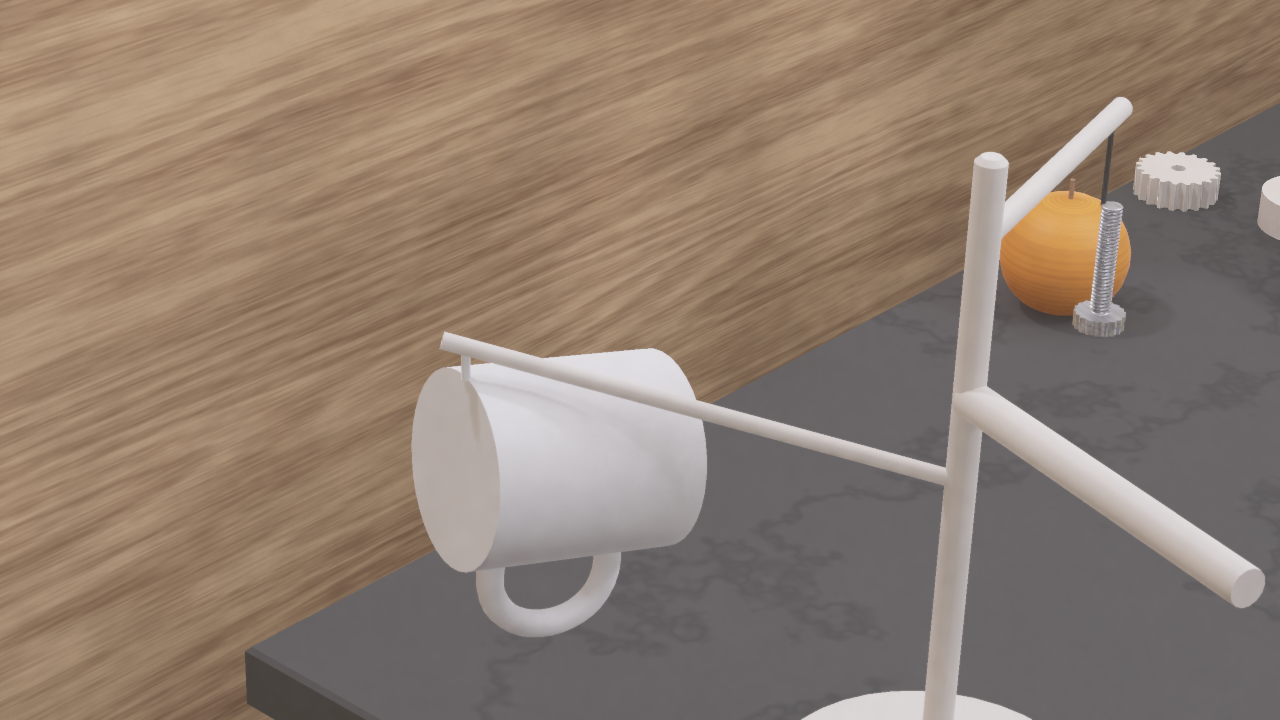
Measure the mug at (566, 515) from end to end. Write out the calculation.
Actual size ≈ 9.4 cm
Endpoints: (413, 474), (672, 544)
Size in pixels = sqrt((672 - 413)^2 + (544 - 474)^2) = 268 px
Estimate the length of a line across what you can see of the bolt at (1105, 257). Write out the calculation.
Actual size ≈ 5.1 cm
Endpoints: (1096, 336), (1113, 202)
Size in pixels = sqrt((1113 - 1096)^2 + (336 - 202)^2) = 135 px
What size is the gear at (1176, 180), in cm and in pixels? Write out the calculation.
Actual size ≈ 4.5 cm
Endpoints: (1135, 176), (1218, 186)
Size in pixels = sqrt((1218 - 1135)^2 + (186 - 176)^2) = 84 px
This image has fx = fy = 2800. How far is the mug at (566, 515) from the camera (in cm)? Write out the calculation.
Distance from the camera = focal length * actual size / size in pixels = 2800 * 9.4 / 268 = 98.2 cm
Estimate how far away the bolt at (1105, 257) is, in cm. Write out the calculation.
Distance from the camera = focal length * actual size / size in pixels = 2800 * 5.1 / 135 = 105.8 cm
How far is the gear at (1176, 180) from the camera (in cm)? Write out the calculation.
Distance from the camera = focal length * actual size / size in pixels = 2800 * 4.5 / 84 = 150.0 cm
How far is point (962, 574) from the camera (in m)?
0.976
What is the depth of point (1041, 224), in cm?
137.2
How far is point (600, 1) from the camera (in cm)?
144.1
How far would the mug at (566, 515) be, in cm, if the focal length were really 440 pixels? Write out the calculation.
Distance from the camera = focal length * actual size / size in pixels = 440 * 9.4 / 268 = 15.4 cm
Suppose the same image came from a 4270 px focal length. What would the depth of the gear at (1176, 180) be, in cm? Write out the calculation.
Distance from the camera = focal length * actual size / size in pixels = 4270 * 4.5 / 84 = 228.8 cm
